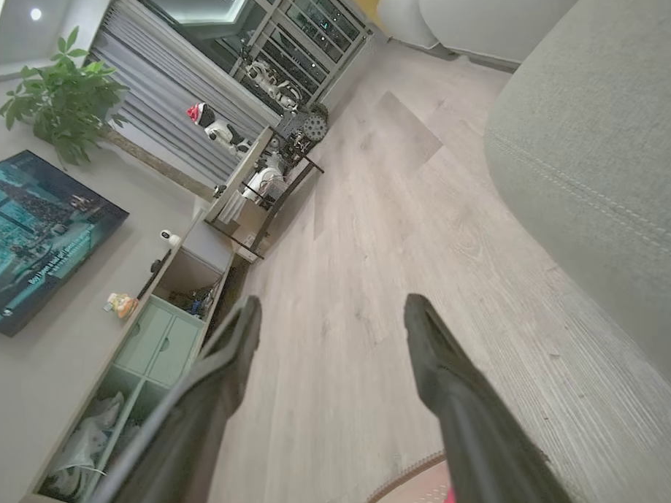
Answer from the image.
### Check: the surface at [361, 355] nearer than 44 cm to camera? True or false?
False.

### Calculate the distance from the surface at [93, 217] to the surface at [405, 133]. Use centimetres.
201

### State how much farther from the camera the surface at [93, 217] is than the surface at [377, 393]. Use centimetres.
143

